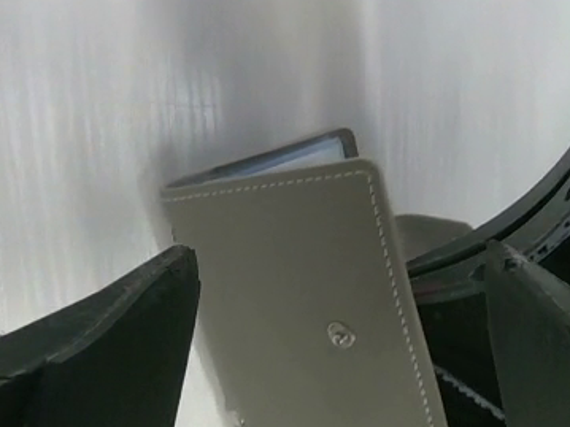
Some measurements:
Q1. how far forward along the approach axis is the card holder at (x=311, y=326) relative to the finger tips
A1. About 0.2 inches

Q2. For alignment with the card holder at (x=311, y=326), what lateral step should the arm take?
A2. 0.3 inches to the left

